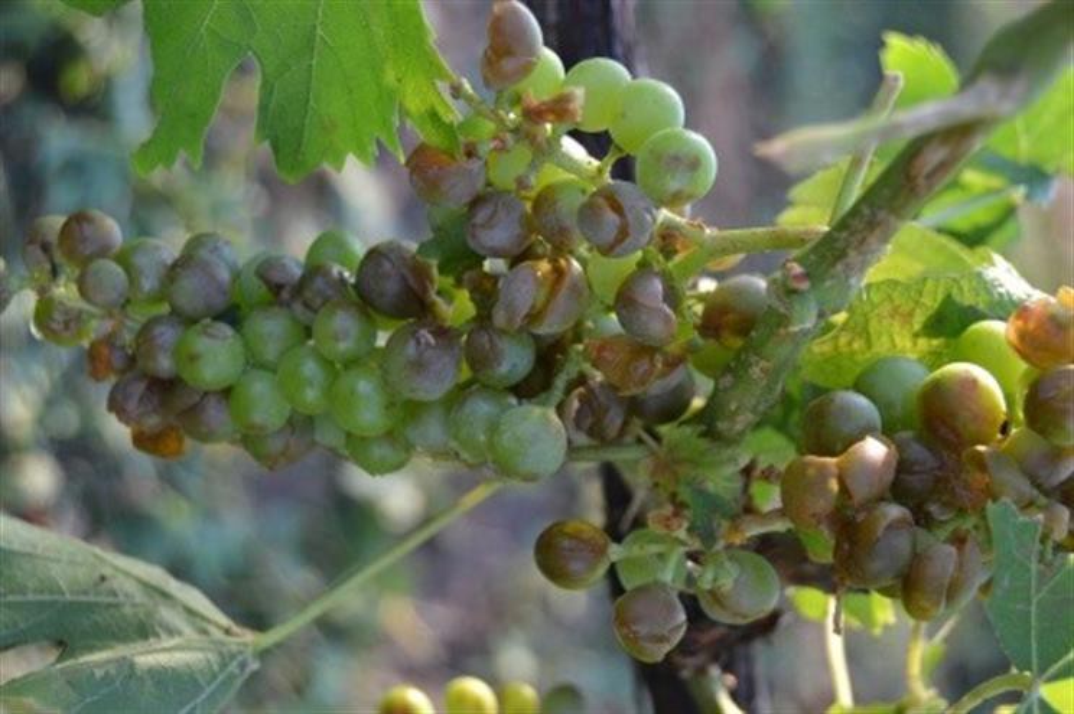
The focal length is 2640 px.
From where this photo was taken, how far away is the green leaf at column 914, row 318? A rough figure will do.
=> 45cm, roughly.
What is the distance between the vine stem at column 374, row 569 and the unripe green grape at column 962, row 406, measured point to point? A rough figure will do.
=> It's about 13cm.
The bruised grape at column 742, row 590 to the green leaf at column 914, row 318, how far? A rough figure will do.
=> Just about 6cm.
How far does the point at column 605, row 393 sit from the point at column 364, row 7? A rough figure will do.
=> Roughly 8cm in a straight line.
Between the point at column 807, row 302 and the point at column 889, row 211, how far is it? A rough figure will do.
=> roughly 3cm
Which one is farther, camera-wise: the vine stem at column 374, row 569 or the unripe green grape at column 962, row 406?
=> It would be the vine stem.
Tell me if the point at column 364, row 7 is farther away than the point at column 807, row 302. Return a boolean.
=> true
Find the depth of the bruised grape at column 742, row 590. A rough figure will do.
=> Estimated at 43cm.
